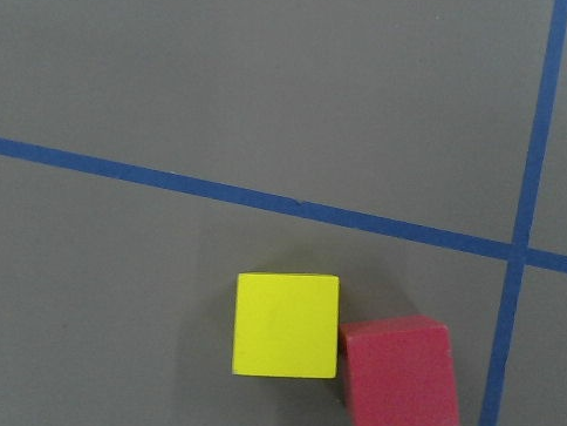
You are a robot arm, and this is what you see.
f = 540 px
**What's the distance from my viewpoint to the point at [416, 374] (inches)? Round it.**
11 in.

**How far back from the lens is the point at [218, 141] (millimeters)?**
335 mm.

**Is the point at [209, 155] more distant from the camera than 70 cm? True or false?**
False.

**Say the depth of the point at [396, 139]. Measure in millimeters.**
335 mm.

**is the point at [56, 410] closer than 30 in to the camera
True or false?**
True.

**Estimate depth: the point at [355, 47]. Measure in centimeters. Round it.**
34 cm.

